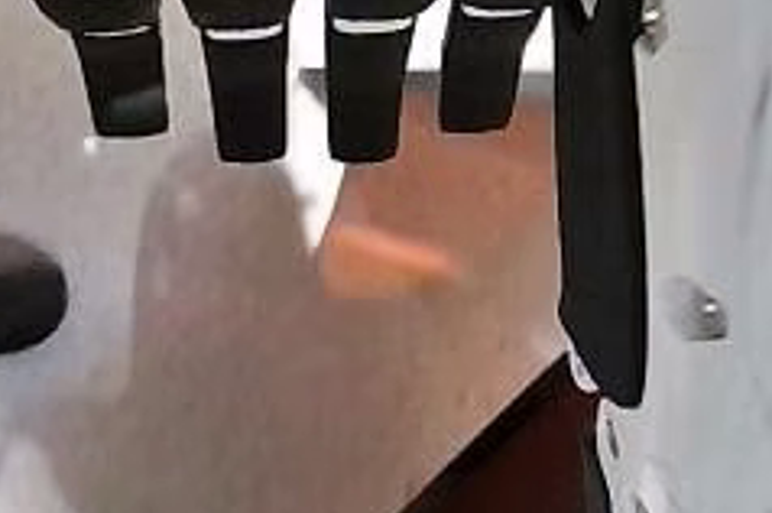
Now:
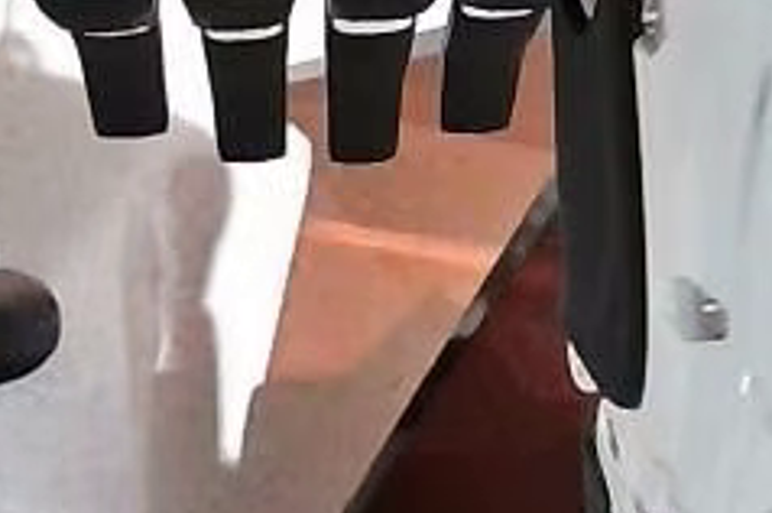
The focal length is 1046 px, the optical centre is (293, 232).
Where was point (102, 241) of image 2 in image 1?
[118, 220]
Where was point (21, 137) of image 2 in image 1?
[47, 97]
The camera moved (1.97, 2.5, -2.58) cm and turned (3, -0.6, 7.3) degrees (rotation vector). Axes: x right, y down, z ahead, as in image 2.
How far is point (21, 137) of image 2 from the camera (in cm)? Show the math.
Same point in image 1: (47, 97)
Lens distortion: small
Without the rotation = (47, 97) rotated by (-3, 0.6, -7.3) degrees = (48, 184)
Shift in y = 184 - 137 = 47 px
Pixels from centre = 184 - 232 = -48 px
Depth = (focal length × move down - pixels from centre × move ahead) / shift = (1046 × 2.5 - (-48) × (-2.58)) / 47 = (2615 - 123.84) / 47 = 2491.16 / 47 = 53.0 cm
